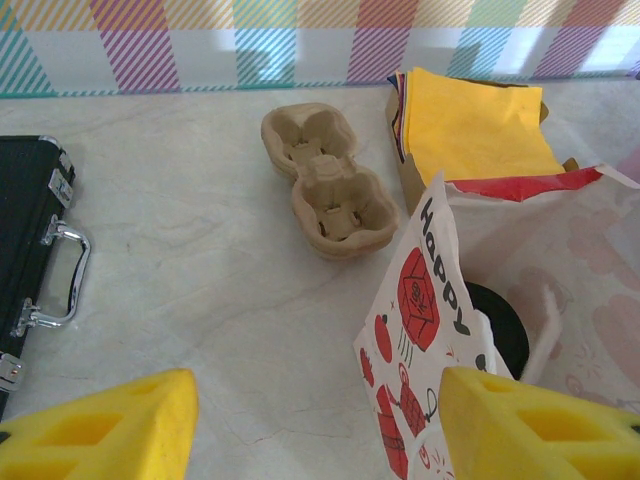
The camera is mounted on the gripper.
Prompt: I want to know how far point column 191, row 291 is from the camera. I need it in meters. Leave out the unit.
Response: 0.411

Prompt: Checking: how far is point column 209, row 105 from my camera right now? I need it in meters. Leave out the unit.
Response: 0.566

Prompt: depth of point column 496, row 378
I need it in meters. Leave out the unit.
Response: 0.082

Prompt: When you look at this picture and think about how far things are from the camera, which would you say is nearer, point column 31, row 199 or point column 201, row 100?
Response: point column 31, row 199

Prompt: Please tell me the depth of point column 320, row 403 as seen from the camera. I need it in meters. Leave out the unit.
Response: 0.365

